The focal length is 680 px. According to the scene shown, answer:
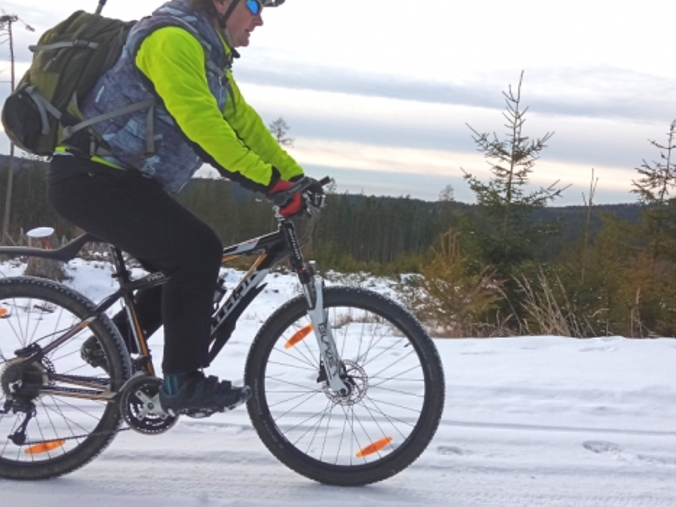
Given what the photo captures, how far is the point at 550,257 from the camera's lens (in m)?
13.2

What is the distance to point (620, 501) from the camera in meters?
2.67

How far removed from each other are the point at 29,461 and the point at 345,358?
4.50ft

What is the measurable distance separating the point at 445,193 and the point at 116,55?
3861cm

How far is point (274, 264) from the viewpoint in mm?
2933

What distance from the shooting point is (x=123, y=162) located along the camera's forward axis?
2.71 m

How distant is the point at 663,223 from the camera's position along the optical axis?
22.3 m

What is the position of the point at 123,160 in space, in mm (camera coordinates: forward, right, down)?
(2699, -841, -368)

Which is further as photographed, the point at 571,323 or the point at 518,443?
the point at 571,323

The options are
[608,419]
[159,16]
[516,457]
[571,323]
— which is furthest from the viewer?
[571,323]

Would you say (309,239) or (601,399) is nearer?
(309,239)

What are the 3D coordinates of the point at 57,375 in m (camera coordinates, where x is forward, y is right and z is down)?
(2.92, -1.18, 0.51)

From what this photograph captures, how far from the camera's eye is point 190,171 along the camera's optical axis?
2914 millimetres

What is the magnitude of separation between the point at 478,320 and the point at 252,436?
817cm

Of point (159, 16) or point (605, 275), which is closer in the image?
point (159, 16)

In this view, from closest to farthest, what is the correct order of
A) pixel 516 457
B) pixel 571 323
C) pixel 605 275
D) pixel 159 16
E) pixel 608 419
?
pixel 159 16 < pixel 516 457 < pixel 608 419 < pixel 571 323 < pixel 605 275

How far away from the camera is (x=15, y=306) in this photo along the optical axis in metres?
2.93

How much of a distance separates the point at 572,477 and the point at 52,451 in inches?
86.9

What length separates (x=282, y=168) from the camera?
310 cm

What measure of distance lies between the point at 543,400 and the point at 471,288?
6095mm

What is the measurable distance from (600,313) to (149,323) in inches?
335

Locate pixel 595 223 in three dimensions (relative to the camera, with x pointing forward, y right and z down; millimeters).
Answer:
(15868, 6166, -708)

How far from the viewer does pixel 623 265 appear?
2120 cm
